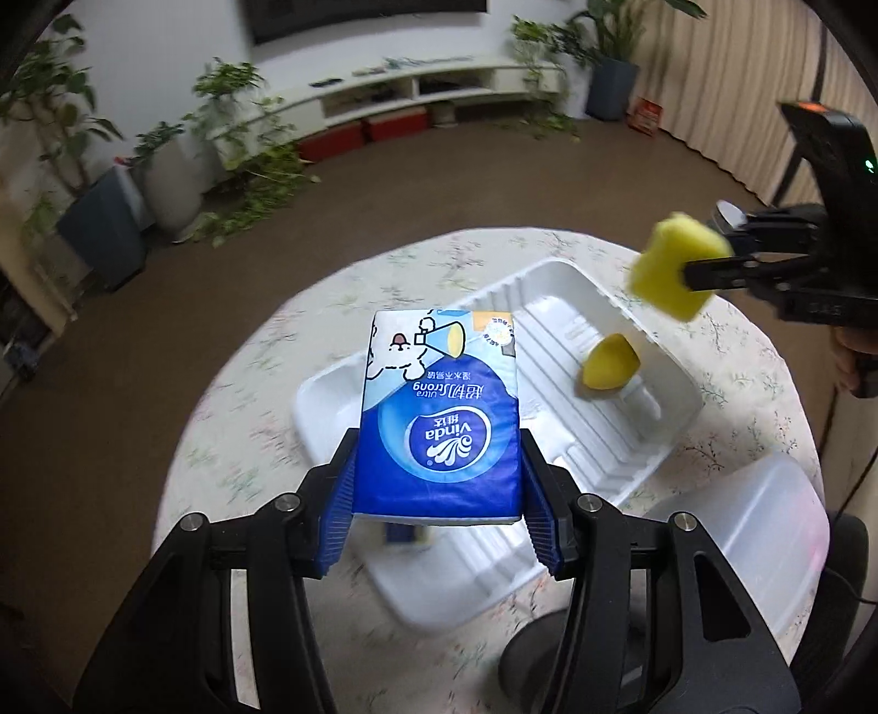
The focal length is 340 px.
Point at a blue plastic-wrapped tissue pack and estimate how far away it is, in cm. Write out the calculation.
Pixel: (437, 450)
Edges: (361, 417), (518, 417)
Span in pixels = 518 - 361 = 157 px
True span ≈ 4.8 cm
Distance = focal length * true span / span in pixels = 340 * 4.8 / 157 = 10.4 cm
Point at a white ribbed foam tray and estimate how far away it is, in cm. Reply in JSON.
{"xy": [611, 440], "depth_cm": 23.0}
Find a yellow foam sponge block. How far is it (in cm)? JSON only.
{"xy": [678, 241], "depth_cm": 15.2}
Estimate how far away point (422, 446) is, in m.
0.097
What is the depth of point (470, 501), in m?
0.089
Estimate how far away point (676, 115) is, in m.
1.666
